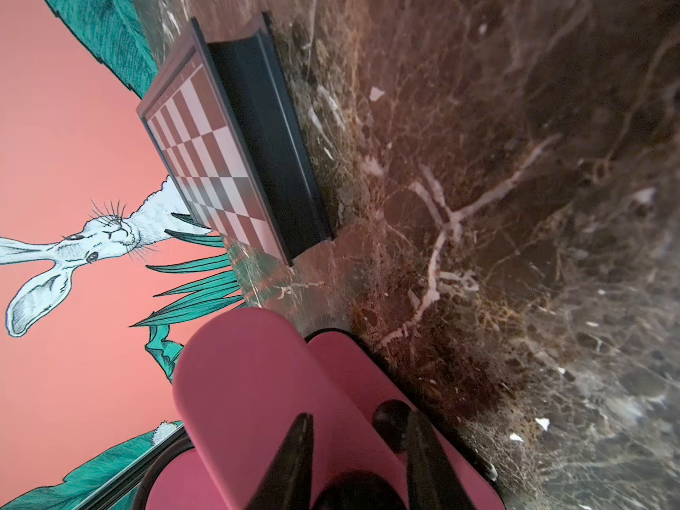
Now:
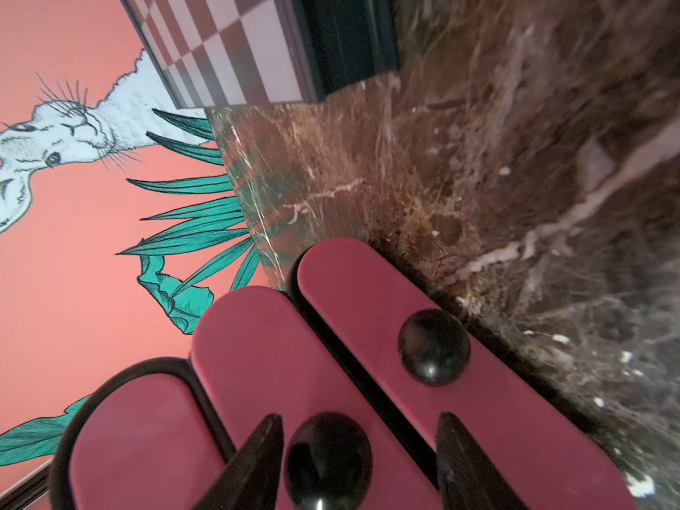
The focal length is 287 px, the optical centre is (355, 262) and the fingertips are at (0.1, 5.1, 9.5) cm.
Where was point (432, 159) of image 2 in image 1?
[356, 281]
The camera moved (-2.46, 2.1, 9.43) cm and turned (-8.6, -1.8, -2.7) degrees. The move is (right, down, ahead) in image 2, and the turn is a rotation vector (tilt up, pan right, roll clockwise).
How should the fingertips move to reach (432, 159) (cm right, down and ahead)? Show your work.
Same point in image 1: (356, 281)
Lens distortion: small, but non-square pixels can throw off triangulation
Estimated depth ≈ 11.8 cm
Right of the camera ≈ 3.1 cm
Down from the camera ≈ -3.9 cm
From the fingertips = (right, down, depth) - fingertips = (3.1, -3.9, 11.8) - (0.1, 5.1, 9.5) = (3.0, -9.0, 2.3) cm
Between the fingers? no
